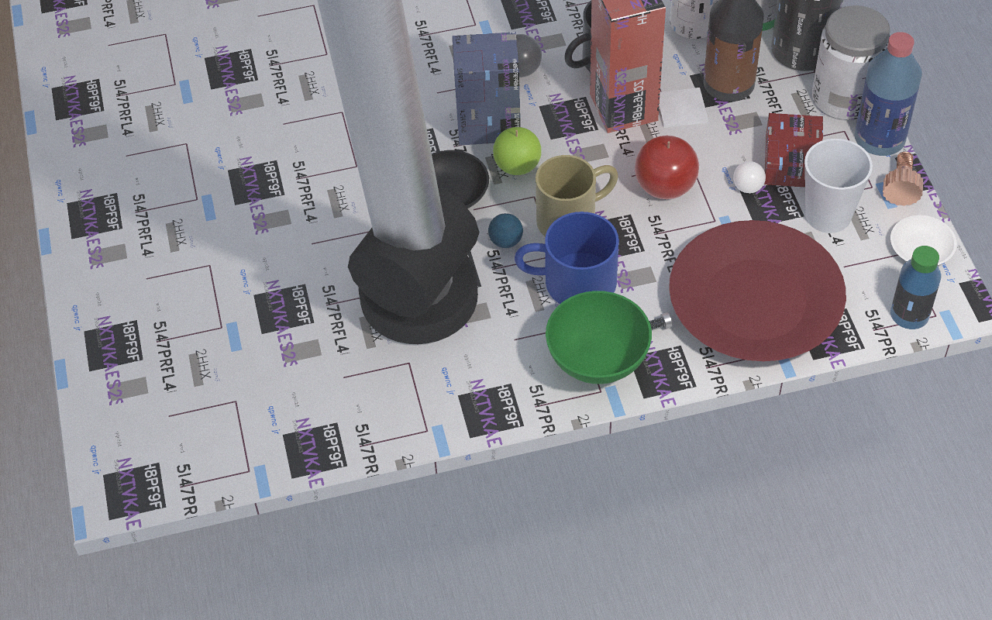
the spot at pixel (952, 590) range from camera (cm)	254
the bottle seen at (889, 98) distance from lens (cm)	213
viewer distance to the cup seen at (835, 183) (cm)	215
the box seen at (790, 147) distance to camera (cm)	218
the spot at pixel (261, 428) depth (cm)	200
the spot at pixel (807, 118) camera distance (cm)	220
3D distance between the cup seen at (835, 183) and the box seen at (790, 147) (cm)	7
